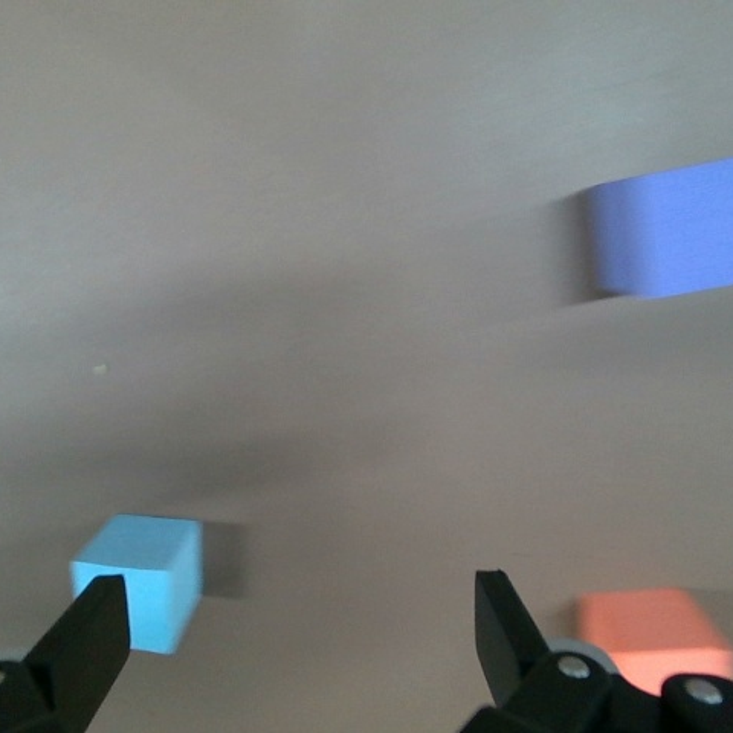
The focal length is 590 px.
Is the orange block at column 651, row 636 closest to the left or right edge of the photo?
Right.
Turn this picture upside down. Is the purple block at column 689, row 225 then on the left or right of the blue block at column 141, row 581?
Left.
A vertical line sweeps across the photo from left to right. Which does it reach last, the purple block at column 689, row 225 or the blue block at column 141, row 581?
The purple block.
Say someone nudges the orange block at column 651, row 636 straight toward the middle of the picture. Would it slide right or left?
Left.
